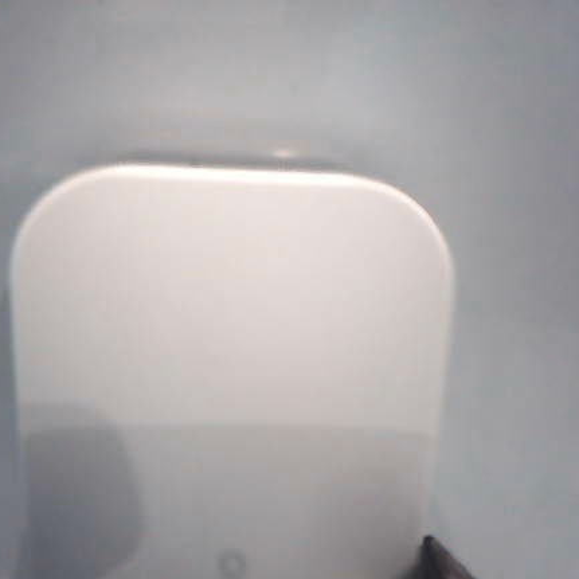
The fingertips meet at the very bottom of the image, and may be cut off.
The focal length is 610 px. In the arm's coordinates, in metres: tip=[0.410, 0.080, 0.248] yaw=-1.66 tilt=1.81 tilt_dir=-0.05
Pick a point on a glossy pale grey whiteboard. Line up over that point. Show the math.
Glossy pale grey whiteboard: pixel (519, 114)
Spot straight below the gripper: (196, 558)
Error right in the image ≈ 0.042 m
Error up in the image ≈ 0.034 m
Image right, in the arm's axes = (cos(yaw), sin(yaw)) = (cos(-1.66), sin(-1.66)) = (-0.089, -0.996)
Image up, in the arm's axes = (-sin(yaw), cos(yaw)) = (0.996, -0.089)
Move = error right × image right + error up × image up = 0.042 × (-0.089, -0.996) + 0.034 × (0.996, -0.089) = (0.030, -0.045) m
New position = tip + move = (0.410, 0.080) + (0.030, -0.045) = (0.440, 0.035) m
Distance to move = √(0.030² + (-0.045)²) = 0.054 m
Lined up before moving (within 0.02 m)? 0.054 ≥ 0.02, so no
